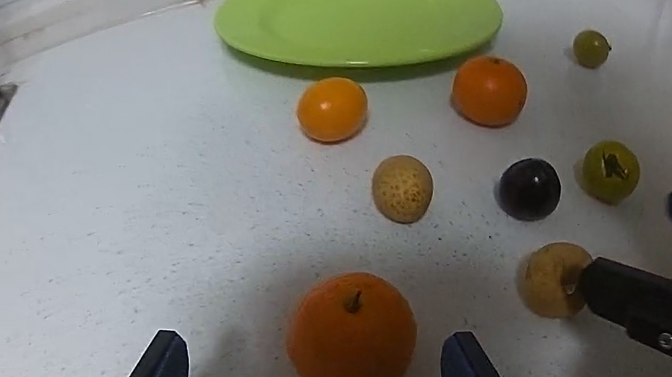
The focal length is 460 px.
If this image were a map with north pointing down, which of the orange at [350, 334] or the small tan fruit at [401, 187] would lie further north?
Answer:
the orange
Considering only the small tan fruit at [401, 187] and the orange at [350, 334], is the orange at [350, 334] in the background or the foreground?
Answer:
the foreground
